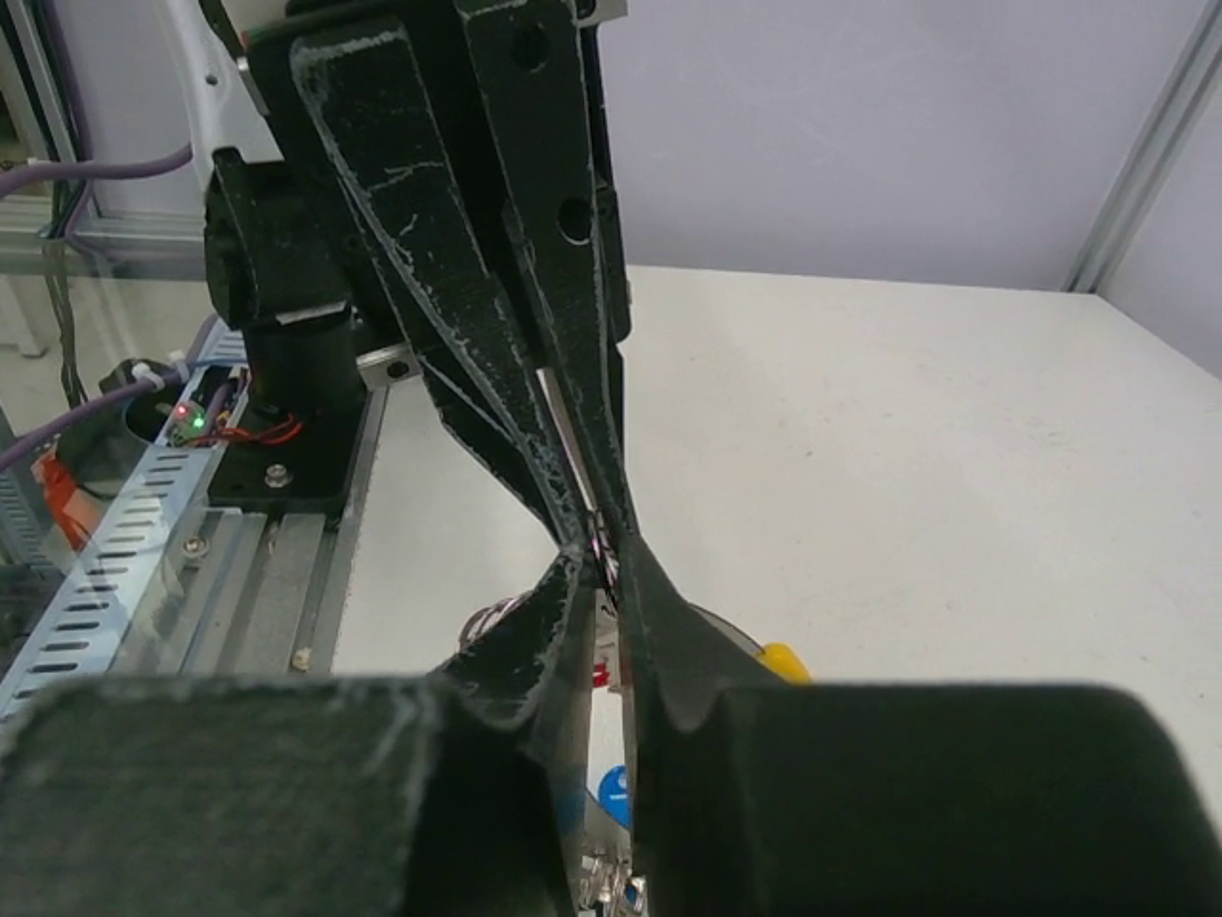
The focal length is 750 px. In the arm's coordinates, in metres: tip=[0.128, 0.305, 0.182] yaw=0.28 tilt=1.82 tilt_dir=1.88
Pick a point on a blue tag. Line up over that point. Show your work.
Blue tag: pixel (613, 801)
Where the gripper would land: (602, 586)
Offset right in the picture ≈ 0.017 m
Offset up in the picture ≈ 0.042 m (measured parallel to the ground, though from here the point appears below the landing spot)
Picture right, in the arm's axes = (cos(yaw), sin(yaw)) = (cos(0.28), sin(0.28)) = (0.961, 0.276)
Picture up, in the arm's axes = (-sin(yaw), cos(yaw)) = (-0.276, 0.961)
Move = offset right · picture right + offset up · picture up = 0.017 · (0.961, 0.276) + 0.042 · (-0.276, 0.961) = (0.005, 0.045) m
Goal = tip + move = (0.128, 0.305) + (0.005, 0.045) = (0.133, 0.350) m
Distance to move = √(0.005² + 0.045²) = 0.045 m
Lined up already (within 0.02 m)? 0.045 ≥ 0.02, so no
